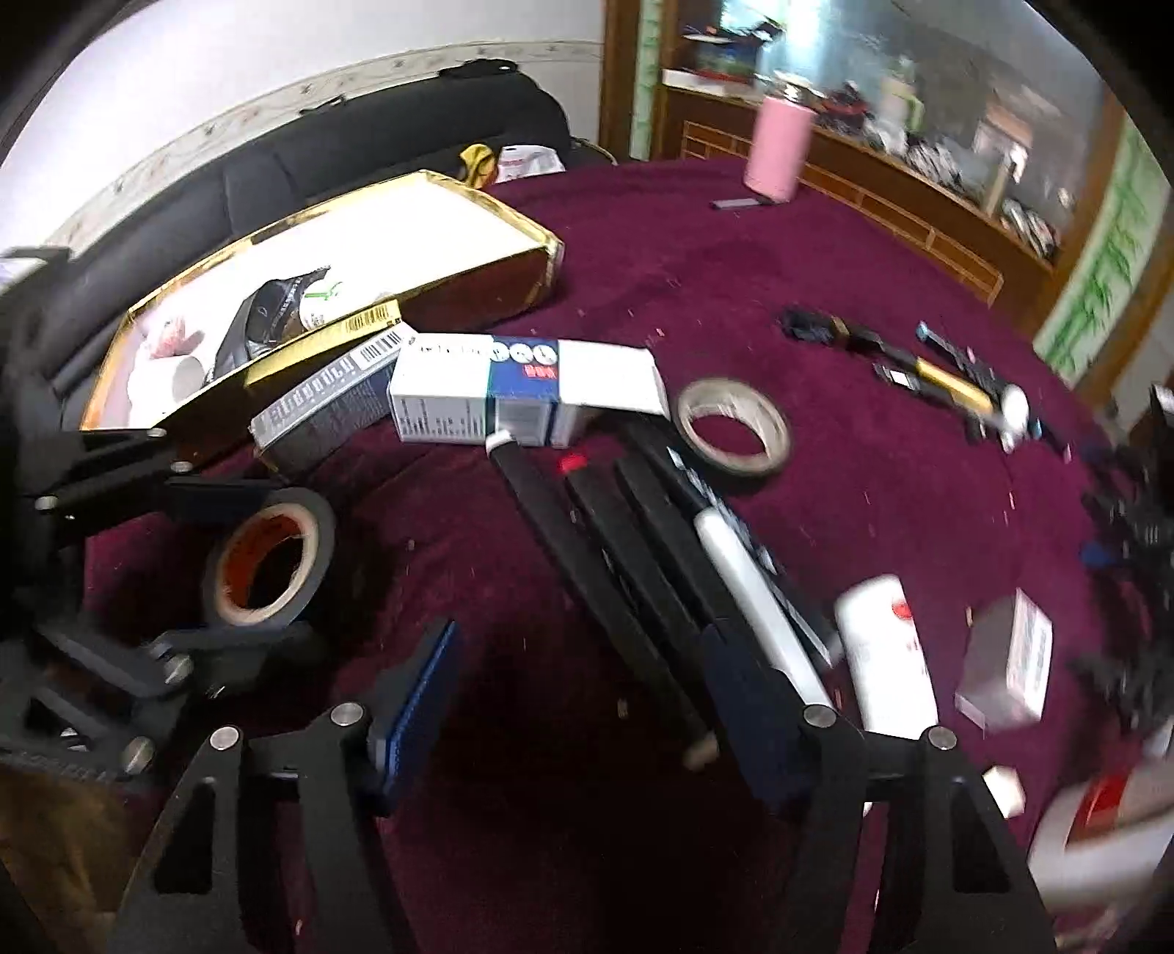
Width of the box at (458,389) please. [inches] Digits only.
1.8
